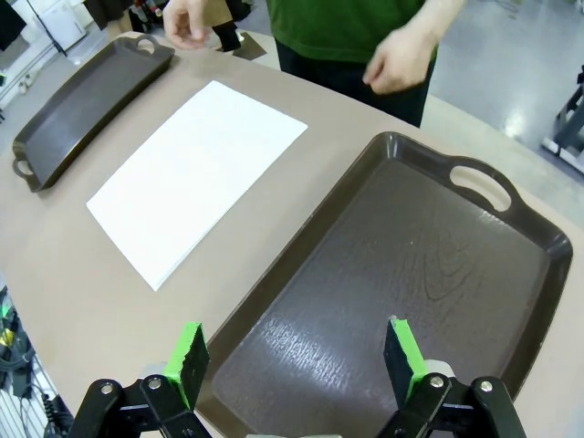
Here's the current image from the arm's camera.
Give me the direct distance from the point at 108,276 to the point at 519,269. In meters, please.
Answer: 0.514
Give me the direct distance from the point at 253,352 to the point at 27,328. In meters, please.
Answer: 0.385
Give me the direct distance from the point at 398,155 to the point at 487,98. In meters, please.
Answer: 1.712
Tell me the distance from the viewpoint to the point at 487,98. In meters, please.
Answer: 1.595
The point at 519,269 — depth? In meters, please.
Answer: 0.309
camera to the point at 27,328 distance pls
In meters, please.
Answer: 0.381
